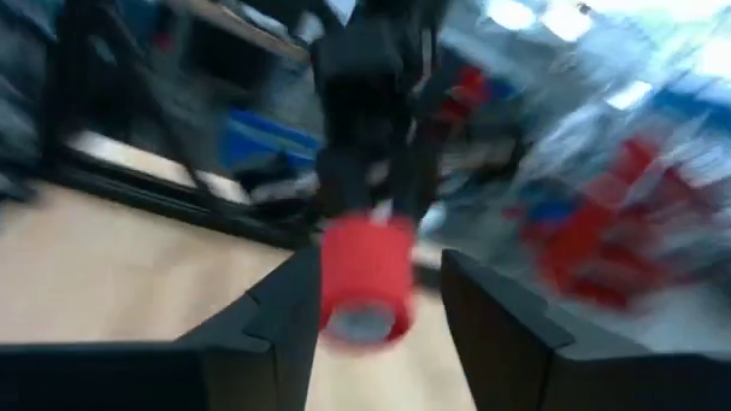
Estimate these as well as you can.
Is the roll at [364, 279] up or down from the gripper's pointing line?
In the gripper frame, pointing straight at the roll at [364, 279] requires the gripper to move down.

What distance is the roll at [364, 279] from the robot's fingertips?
The gap from the gripper tips to the roll at [364, 279] is around 6.4 centimeters.

